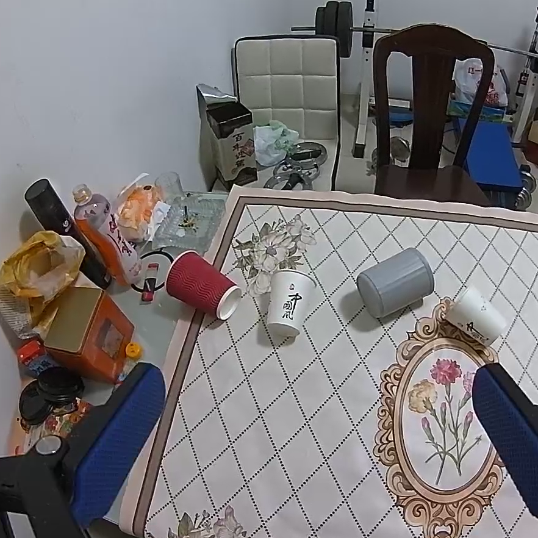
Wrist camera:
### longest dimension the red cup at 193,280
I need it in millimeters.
Approximately 126 millimeters.

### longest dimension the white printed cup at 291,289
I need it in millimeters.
Approximately 104 millimeters.

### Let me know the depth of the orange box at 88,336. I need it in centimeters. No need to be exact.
Roughly 47 centimeters.

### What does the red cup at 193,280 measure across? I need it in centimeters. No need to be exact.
Somewhere near 7 centimeters.

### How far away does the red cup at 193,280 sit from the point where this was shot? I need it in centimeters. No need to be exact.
About 58 centimeters.

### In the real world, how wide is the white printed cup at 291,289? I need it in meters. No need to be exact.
It measures about 0.06 meters.

